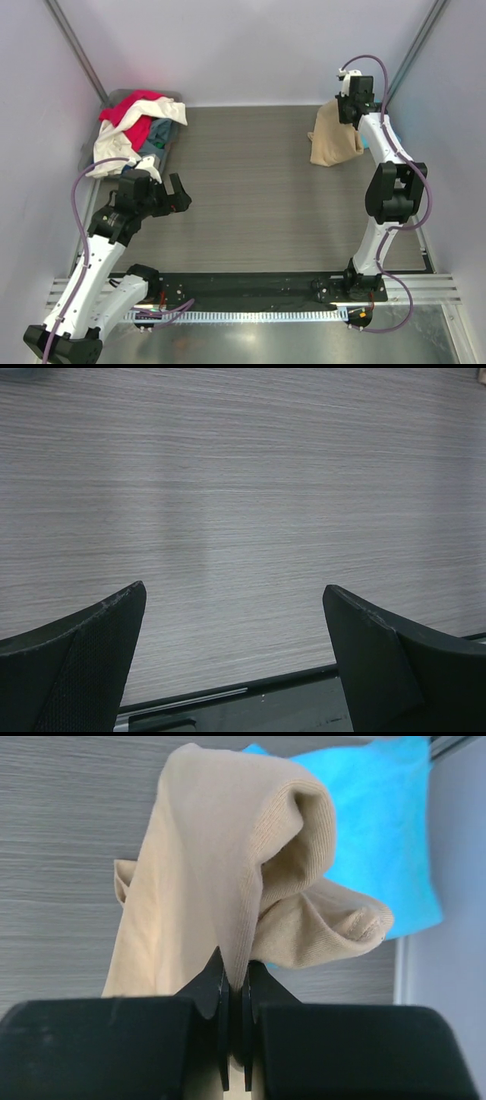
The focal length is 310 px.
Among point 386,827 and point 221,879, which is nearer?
point 221,879

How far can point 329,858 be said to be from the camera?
109 mm

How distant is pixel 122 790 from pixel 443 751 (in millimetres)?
367

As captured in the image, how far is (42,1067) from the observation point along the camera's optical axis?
30mm

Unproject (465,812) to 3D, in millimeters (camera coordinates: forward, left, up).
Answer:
(337, -248, 118)

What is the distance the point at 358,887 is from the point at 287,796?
248 millimetres

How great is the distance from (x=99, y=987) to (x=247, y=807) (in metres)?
0.261

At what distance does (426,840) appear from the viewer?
347 mm

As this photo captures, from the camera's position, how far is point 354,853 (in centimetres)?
31.6

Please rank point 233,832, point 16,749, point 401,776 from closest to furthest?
point 233,832, point 16,749, point 401,776

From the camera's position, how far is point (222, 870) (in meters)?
0.105

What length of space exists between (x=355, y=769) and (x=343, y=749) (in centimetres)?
2.5

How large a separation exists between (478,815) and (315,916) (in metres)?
0.318

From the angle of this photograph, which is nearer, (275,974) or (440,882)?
(275,974)

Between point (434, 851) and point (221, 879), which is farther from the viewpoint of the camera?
point (434, 851)

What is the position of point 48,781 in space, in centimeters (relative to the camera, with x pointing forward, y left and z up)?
(28.2, 18.1, 12.7)

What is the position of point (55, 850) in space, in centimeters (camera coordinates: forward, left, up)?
(28.4, 17.6, 6.3)

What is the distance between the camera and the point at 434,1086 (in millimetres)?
29

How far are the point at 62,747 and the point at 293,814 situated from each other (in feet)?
0.965

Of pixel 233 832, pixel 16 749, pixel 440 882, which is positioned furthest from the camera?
pixel 440 882

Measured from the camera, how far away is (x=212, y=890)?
0.112 m

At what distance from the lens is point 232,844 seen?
10.1 centimetres

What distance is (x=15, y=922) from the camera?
279 mm
